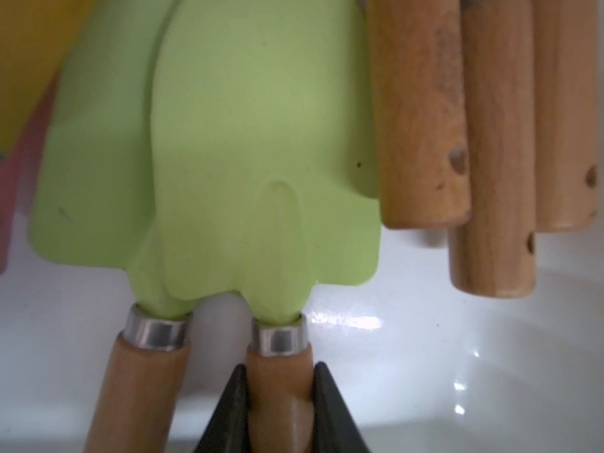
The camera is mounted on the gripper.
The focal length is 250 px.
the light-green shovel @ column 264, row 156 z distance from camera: 7.2 cm
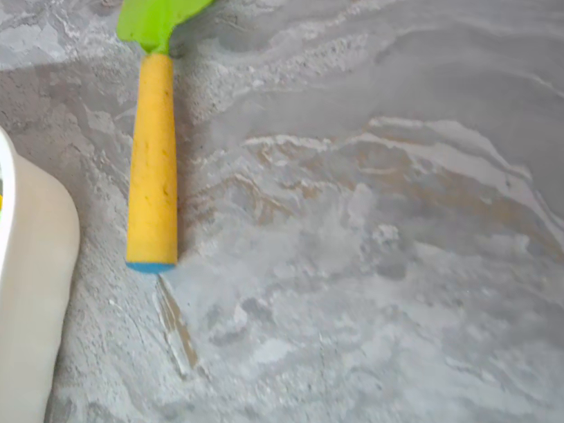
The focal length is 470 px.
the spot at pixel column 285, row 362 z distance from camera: 20.2 cm
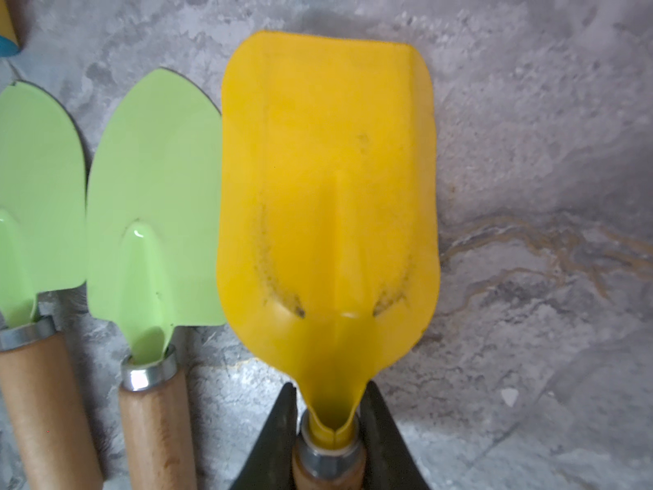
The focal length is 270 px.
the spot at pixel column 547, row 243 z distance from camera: 8.6 cm
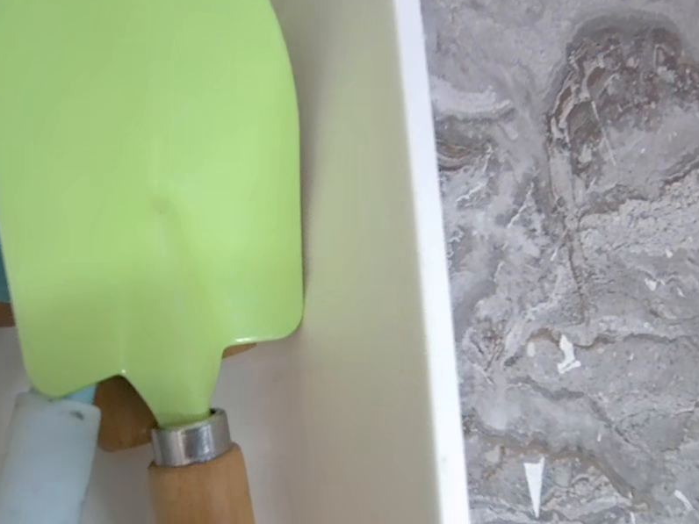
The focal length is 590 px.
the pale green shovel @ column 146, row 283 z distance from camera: 12.2 cm
